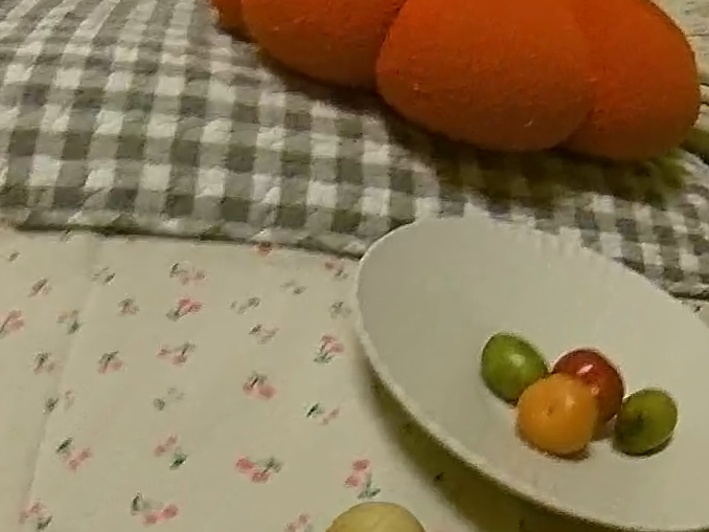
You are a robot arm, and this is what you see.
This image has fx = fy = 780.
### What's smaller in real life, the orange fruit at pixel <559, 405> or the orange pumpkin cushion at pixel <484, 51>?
orange fruit

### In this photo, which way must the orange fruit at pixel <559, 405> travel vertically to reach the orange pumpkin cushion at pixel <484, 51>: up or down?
up

